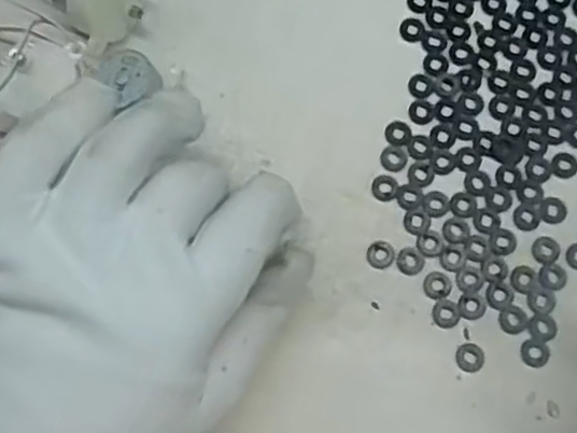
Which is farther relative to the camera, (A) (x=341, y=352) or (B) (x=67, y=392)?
(A) (x=341, y=352)

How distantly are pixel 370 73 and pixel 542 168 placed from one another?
3.08 inches

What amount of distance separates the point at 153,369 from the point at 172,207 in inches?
1.99

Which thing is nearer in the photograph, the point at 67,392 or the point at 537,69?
the point at 67,392

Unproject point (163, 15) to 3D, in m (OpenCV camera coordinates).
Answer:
(-0.053, -0.085, 0.325)

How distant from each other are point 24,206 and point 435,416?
163mm

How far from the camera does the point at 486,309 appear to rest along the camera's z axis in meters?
0.295

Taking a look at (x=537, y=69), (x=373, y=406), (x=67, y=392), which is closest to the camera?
(x=67, y=392)

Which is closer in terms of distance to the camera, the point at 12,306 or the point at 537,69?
the point at 12,306

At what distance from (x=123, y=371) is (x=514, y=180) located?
17.0 cm

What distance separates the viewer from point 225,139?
0.312 meters

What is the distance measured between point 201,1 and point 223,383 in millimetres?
164

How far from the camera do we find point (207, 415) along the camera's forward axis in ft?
0.829

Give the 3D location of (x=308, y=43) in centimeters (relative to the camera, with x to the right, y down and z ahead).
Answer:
(0.8, -7.2, 32.2)

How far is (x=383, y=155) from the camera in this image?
0.309 meters

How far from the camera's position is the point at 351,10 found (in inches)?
12.77

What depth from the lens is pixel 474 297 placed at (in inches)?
11.64

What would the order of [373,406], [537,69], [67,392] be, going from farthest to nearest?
[537,69] → [373,406] → [67,392]

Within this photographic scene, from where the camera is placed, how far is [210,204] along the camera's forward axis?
0.252 metres

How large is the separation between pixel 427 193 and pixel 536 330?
6.6cm

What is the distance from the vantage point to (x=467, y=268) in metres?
0.298

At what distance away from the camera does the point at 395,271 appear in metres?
0.299

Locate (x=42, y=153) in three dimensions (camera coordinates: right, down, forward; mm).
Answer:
(-77, -20, 241)
